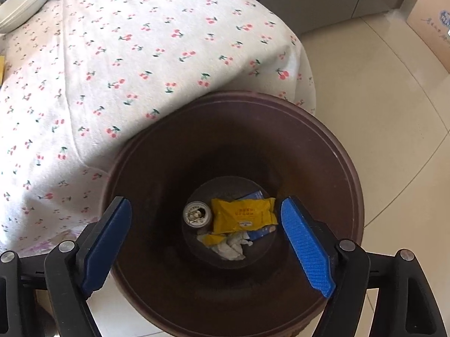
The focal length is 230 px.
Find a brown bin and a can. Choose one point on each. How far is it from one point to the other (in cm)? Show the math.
Brown bin: pixel (258, 137), depth ≈ 28.8 cm
Can: pixel (196, 214), depth ≈ 39.6 cm
Offset across the image ≈ 16.0 cm
Depth offset = 39.6 - 28.8 = 10.8 cm
Distance = sqrt(offset across the image^2 + depth offset^2) = sqrt(16.0^2 + 10.8^2) = 19.3 cm
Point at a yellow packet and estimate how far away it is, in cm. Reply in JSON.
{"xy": [237, 215], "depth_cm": 39.1}
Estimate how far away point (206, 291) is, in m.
0.26
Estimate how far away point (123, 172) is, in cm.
22.0
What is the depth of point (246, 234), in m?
0.41
